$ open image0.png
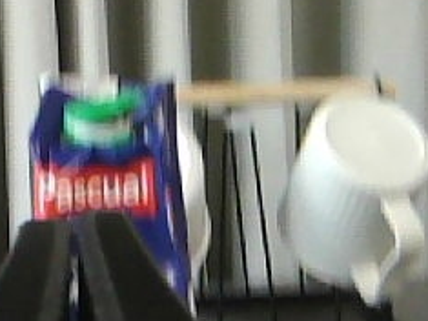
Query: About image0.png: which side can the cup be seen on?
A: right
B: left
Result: A: right
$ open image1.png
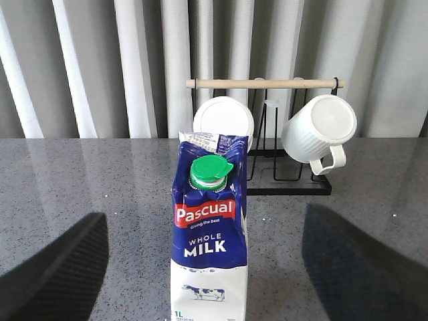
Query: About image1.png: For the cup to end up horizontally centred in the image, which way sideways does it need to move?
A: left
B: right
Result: A: left
